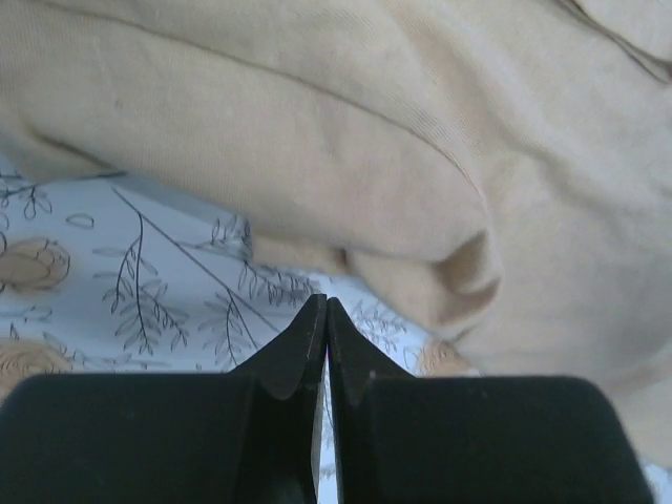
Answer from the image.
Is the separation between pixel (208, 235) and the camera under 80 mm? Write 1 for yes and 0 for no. 0
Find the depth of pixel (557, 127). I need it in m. ~0.153 m
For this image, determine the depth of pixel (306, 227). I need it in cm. ~11.4 cm
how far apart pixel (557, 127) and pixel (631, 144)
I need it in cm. ~4.6 cm
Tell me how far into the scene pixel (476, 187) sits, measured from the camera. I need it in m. ~0.128 m
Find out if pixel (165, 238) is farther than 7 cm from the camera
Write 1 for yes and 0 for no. 1
